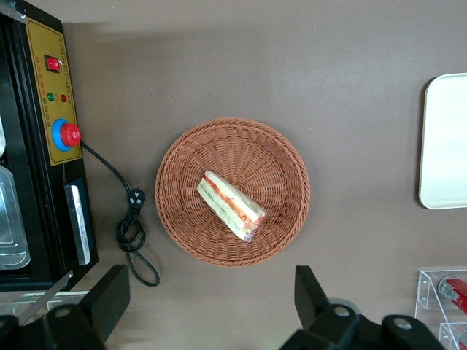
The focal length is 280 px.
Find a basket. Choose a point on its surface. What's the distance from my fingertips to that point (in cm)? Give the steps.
Where the fingertips would meet: at (214, 269), depth ≈ 16.3 cm
Basket: at (190, 218), depth ≈ 58.8 cm
Forward = object depth - fingertip depth = 58.8 - 16.3 = 42.5 cm
Right of the fingertips ≈ -8.2 cm
Down from the fingertips ≈ 3.0 cm
Straight-line distance = sqrt(forward^2 + right^2 + down^2) = sqrt(42.5^2 + (-8.2)^2 + 3.0^2) = 43.4 cm
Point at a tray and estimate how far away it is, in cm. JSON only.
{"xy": [446, 142], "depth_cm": 55.6}
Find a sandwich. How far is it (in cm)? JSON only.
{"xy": [233, 205], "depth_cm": 49.3}
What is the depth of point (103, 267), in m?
0.63
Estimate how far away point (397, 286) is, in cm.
62.8
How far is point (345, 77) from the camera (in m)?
0.54
